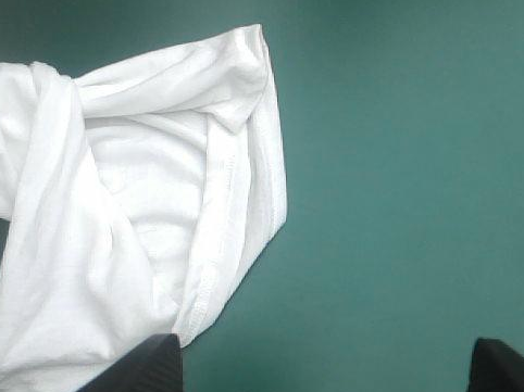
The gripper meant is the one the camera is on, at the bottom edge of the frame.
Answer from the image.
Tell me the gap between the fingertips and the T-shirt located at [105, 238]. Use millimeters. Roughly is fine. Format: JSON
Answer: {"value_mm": 267}
